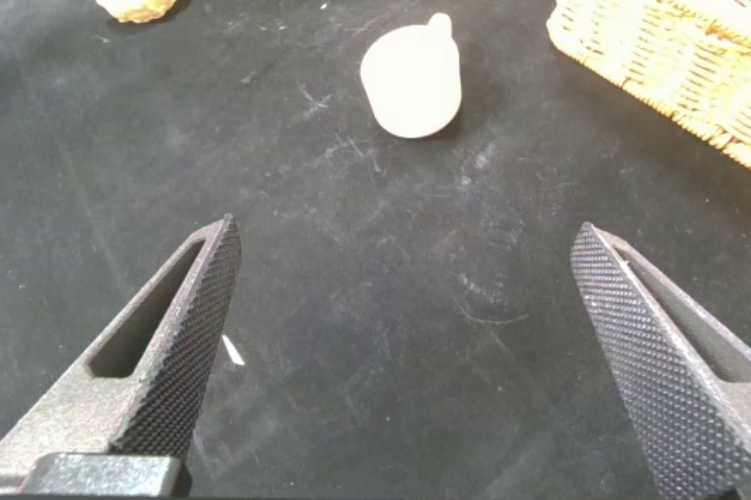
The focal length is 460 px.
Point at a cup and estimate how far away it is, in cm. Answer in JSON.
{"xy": [414, 85], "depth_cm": 25.1}
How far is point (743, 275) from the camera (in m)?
0.211
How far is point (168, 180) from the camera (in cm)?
31.9
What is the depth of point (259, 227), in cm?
28.6
